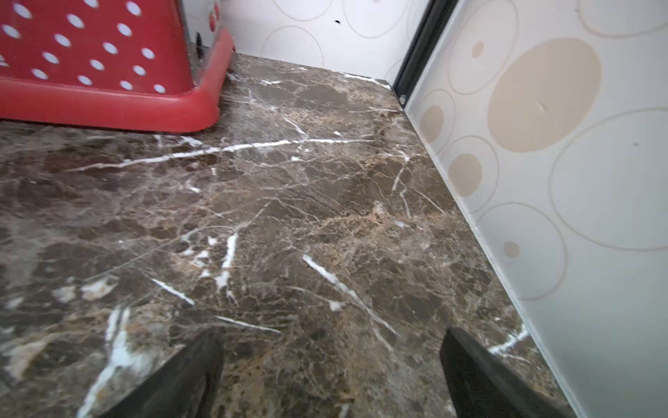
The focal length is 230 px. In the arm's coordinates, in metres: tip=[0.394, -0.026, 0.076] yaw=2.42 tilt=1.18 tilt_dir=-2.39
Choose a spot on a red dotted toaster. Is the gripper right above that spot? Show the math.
Red dotted toaster: pixel (101, 62)
Spot straight below the gripper: (308, 368)
Offset right in the picture ≈ -0.166 m
Offset up in the picture ≈ 0.148 m
Picture right, in the arm's axes = (cos(yaw), sin(yaw)) = (cos(2.42), sin(2.42)) = (-0.751, 0.661)
Picture up, in the arm's axes = (-sin(yaw), cos(yaw)) = (-0.661, -0.751)
Move = offset right × picture right + offset up × picture up = -0.166 × (-0.751, 0.661) + 0.148 × (-0.661, -0.751) = (0.027, -0.221) m
New position = tip + move = (0.394, -0.026) + (0.027, -0.221) = (0.421, -0.247) m
Distance to move = √(0.027² + (-0.221)²) = 0.223 m
Lined up (within 0.02 m)? 0.223 ≥ 0.02, so no
